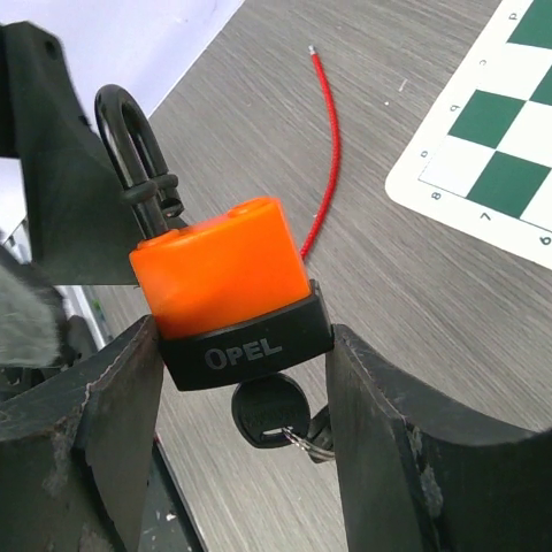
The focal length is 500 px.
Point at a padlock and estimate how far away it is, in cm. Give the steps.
Location: (230, 292)
Edges: (203, 222), (261, 376)
Size in pixels = √((261 - 203)² + (376 - 222)²) = 165 px
Physical size ≈ 4.3 cm
Distance from the camera = focal length × physical size / size in pixels = 500 × 4.3 / 165 = 13.0 cm
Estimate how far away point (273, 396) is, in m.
0.14
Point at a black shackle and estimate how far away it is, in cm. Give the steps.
Location: (150, 184)
Edges: (100, 88), (167, 220)
Size in pixels = √((167 - 100)² + (220 - 88)²) = 148 px
Physical size ≈ 3.9 cm
Distance from the camera = focal length × physical size / size in pixels = 500 × 3.9 / 148 = 13.2 cm
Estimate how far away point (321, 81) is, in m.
0.42
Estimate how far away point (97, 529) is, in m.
0.08
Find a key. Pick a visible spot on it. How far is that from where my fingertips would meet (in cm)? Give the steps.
Where the fingertips would meet: at (245, 333), depth ≈ 14.9 cm
Key: at (271, 407), depth ≈ 14.4 cm
Ahead = object depth - fingertip depth = 14.4 - 14.9 = -0.5 cm
Right of the fingertips ≈ 0.8 cm
Down from the fingertips ≈ 2.1 cm
Straight-line distance = √(ahead² + right² + down²) = √((-0.5)² + 0.8² + 2.1²) = 2.3 cm
